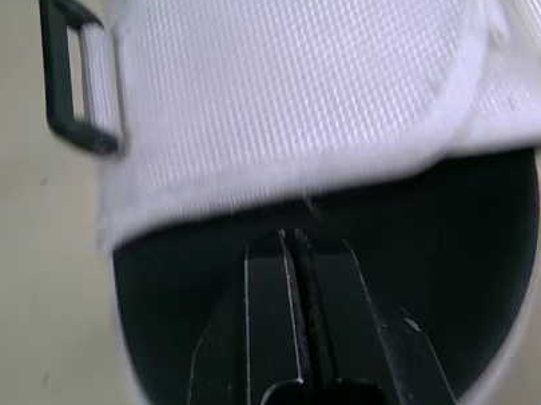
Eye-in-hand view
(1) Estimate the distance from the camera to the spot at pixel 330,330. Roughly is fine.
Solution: 7 centimetres
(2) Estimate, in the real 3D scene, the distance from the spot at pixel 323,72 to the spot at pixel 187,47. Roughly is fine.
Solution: 3 centimetres
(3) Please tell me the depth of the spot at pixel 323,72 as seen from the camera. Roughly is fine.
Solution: 11 centimetres
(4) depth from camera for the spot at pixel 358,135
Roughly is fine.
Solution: 10 centimetres
